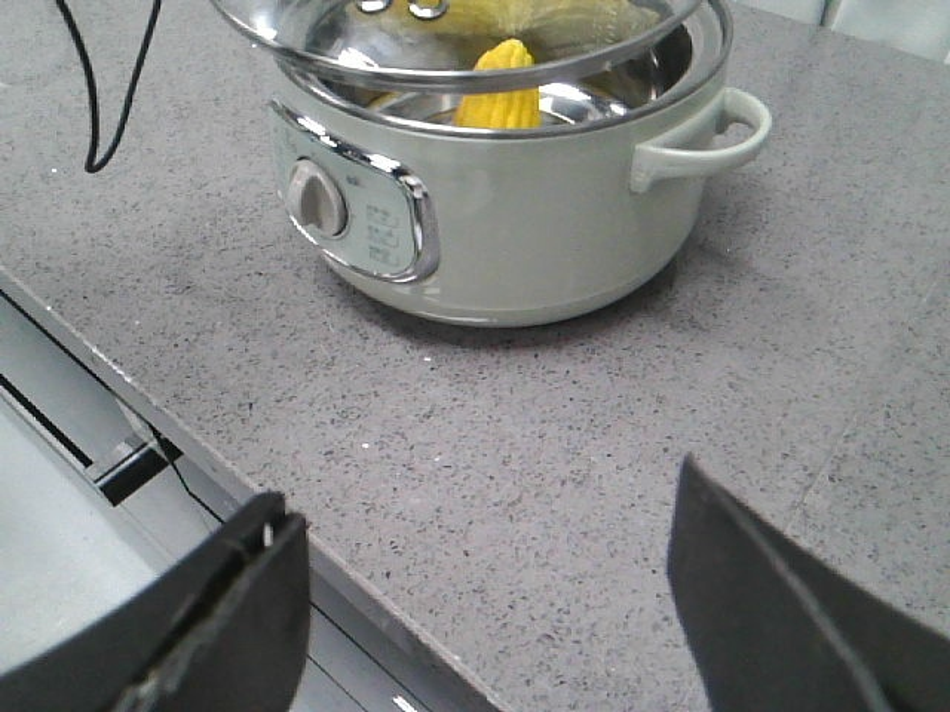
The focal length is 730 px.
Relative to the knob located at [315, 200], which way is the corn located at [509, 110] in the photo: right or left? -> Right
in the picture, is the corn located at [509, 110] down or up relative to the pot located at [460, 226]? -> Up
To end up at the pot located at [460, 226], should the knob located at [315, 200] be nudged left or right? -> Right
